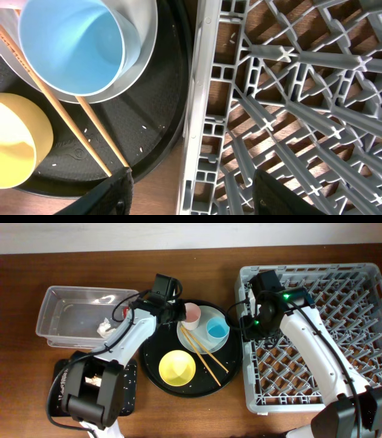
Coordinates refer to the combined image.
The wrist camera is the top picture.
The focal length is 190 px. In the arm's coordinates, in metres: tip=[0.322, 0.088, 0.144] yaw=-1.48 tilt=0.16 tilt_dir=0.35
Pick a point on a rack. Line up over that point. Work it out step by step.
Rack: at (286, 89)
Where the gripper would land: (192, 135)
Gap right in the picture ≈ 0.104 m
Gap up in the picture ≈ 0.019 m
Picture right, in the arm's axes = (cos(yaw), sin(yaw)) = (cos(-1.48), sin(-1.48)) = (0.091, -0.996)
Picture up, in the arm's axes = (-sin(yaw), cos(yaw)) = (0.996, 0.091)
Move = gap right × picture right + gap up × picture up = 0.104 × (0.091, -0.996) + 0.019 × (0.996, 0.091) = (0.028, -0.102) m
Goal = tip + move = (0.322, 0.088) + (0.028, -0.102) = (0.350, -0.014) m
Length of the move = √(0.028² + (-0.102)²) = 0.106 m
Lined up to begin with (within 0.02 m)? 0.106 ≥ 0.02, so no
